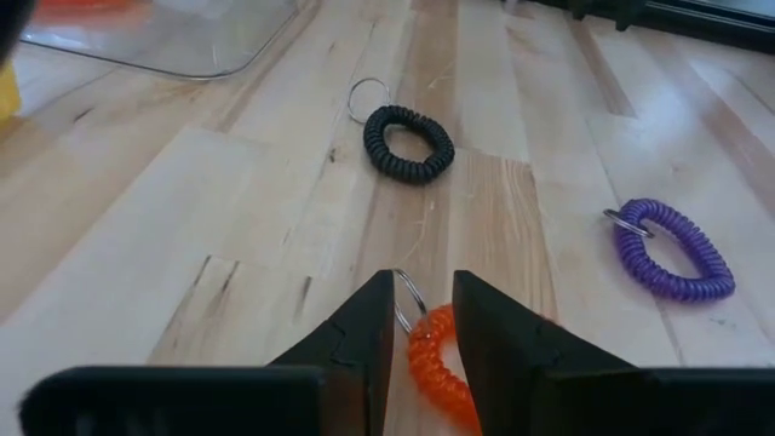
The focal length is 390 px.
Measured against the orange-red coiled keychain at pixel <445, 389>, the purple spring keychain at pixel <709, 288> falls to the right in the image.
Relative to the black spring keychain at pixel <415, 173>, the purple spring keychain at pixel <709, 288> is on the right in the image.
Looking at the image, the orange-red coiled keychain at pixel <445, 389> is positioned relative to the purple spring keychain at pixel <709, 288> in this vertical direction: down.
In image terms, the vertical direction the purple spring keychain at pixel <709, 288> must move to reach the black spring keychain at pixel <415, 173> is up.
